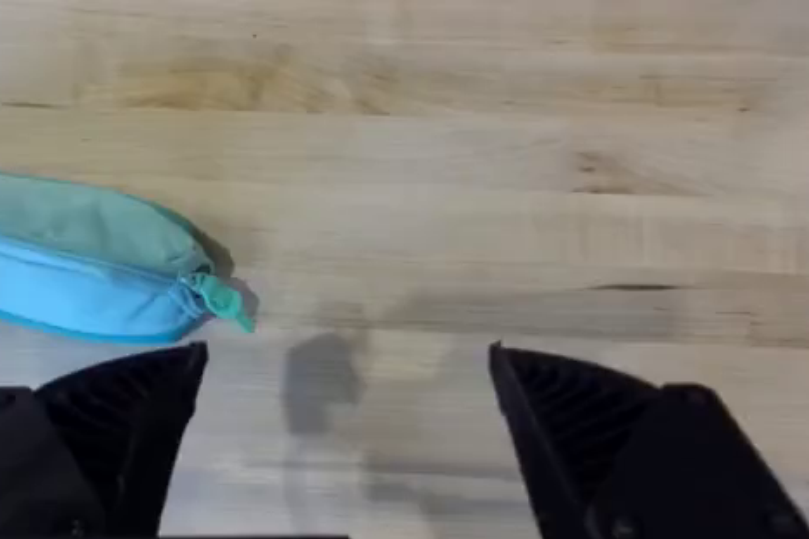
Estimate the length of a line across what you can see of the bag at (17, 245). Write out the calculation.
Real size ≈ 8.7 cm
Edges: (4, 318), (31, 176)
Apparent size = √((31 - 4)² + (318 - 176)²) = 145 px
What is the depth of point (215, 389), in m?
0.40
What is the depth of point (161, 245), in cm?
34.8
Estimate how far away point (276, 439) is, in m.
0.40
